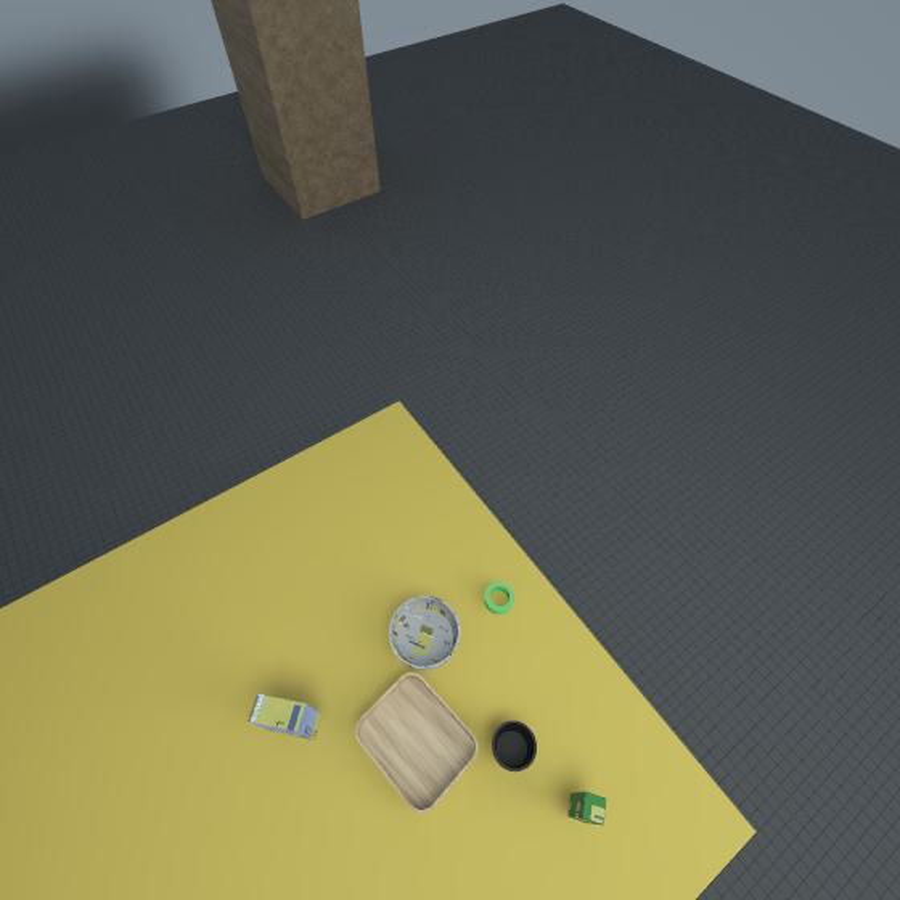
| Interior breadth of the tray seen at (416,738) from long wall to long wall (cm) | 11 cm |
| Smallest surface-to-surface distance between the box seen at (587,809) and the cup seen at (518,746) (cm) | 6 cm |
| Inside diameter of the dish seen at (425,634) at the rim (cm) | 10 cm |
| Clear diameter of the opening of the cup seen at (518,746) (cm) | 5 cm |
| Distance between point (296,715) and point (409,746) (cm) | 17 cm |
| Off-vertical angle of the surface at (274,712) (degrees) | 90 deg |
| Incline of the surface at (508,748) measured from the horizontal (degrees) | 0 deg |
